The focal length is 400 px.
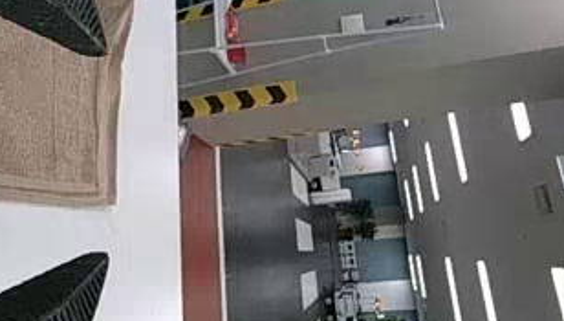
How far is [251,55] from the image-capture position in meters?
2.352

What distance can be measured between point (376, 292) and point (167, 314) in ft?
42.188

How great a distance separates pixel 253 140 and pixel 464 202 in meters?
4.700

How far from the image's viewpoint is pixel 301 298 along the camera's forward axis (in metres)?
6.314

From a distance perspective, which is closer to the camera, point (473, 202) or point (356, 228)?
point (473, 202)

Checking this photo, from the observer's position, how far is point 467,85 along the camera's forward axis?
236.0 centimetres

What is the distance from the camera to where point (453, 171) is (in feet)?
22.643

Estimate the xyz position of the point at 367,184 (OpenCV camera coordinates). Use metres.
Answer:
(2.726, 0.765, 13.040)

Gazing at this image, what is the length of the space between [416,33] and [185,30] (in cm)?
138.1

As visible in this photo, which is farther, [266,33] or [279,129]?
[279,129]

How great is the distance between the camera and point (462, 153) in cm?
613.9

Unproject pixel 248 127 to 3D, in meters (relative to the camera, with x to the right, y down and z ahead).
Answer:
(-0.239, -0.228, 2.738)

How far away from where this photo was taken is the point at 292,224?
6.347 m

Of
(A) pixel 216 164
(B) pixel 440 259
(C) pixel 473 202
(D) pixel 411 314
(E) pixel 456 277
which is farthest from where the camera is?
(D) pixel 411 314

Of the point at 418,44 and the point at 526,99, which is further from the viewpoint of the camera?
the point at 526,99

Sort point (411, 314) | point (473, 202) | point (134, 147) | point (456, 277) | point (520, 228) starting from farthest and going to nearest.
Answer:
point (411, 314)
point (456, 277)
point (473, 202)
point (520, 228)
point (134, 147)

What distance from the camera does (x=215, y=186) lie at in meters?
3.197

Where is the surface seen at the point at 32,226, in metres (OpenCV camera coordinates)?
(-0.207, 0.054, 0.318)

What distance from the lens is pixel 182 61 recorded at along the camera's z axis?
94.93 inches

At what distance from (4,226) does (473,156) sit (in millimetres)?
6122

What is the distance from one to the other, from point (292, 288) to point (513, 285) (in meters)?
2.739

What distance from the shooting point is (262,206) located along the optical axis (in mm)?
4695

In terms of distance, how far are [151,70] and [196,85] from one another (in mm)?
1868
